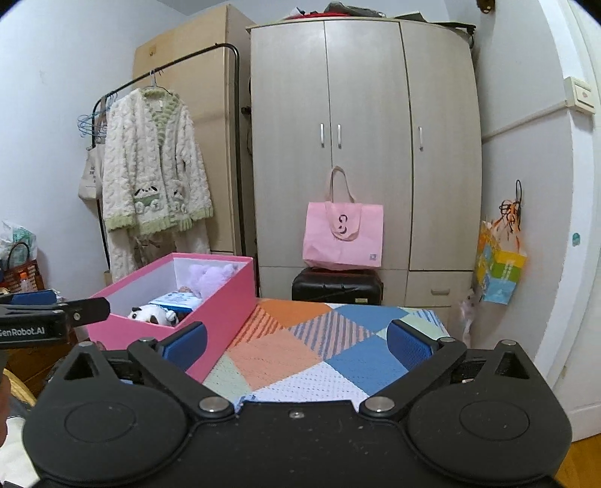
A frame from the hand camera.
Between the point at [405, 231] and the purple plush @ [206, 277], the one lying at greater depth is the point at [405, 231].
Between the wardrobe @ [360, 150] and the colourful bag @ [499, 270], the one lying at greater depth is the wardrobe.
Between the box @ [210, 311] and the pink tote bag @ [342, 236], the one lying at greater depth is the pink tote bag.
Between the panda plush @ [152, 313] and the black suitcase @ [338, 287], the one lying at greater depth is the black suitcase.
Between the point at [134, 236] and the blanket @ [300, 349], the one lying at greater depth is the point at [134, 236].
Between the point at [320, 135] and the point at [254, 231], the one lying at greater depth is the point at [254, 231].
From where the picture was taken, the point at [501, 188] is about 88 cm away.
